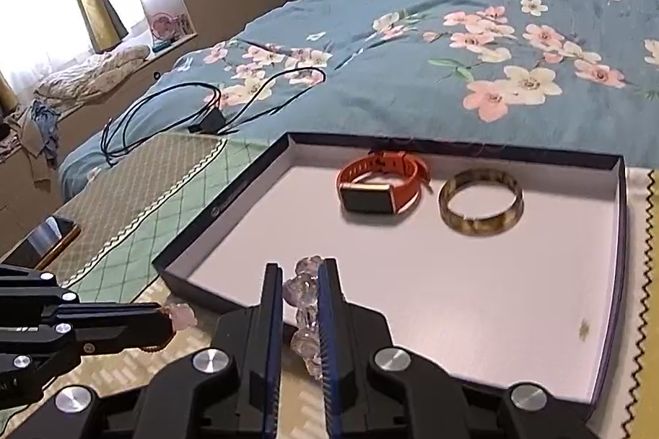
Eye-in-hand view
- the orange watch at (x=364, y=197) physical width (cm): 7.5
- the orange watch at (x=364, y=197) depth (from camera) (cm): 32.8
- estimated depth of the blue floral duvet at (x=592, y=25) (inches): 27.5
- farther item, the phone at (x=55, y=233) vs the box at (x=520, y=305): phone
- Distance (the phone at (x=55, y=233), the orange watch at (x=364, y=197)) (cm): 35.6
